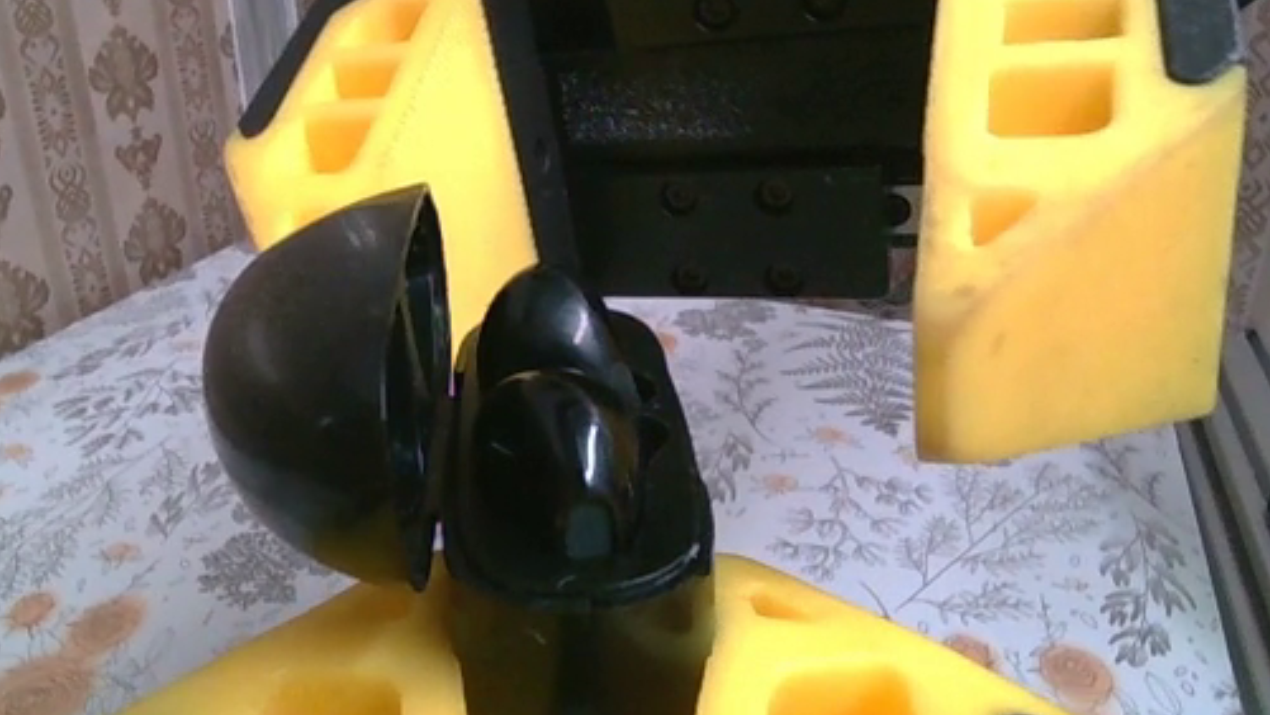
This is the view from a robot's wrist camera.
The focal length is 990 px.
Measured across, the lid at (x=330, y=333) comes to 18 millimeters.
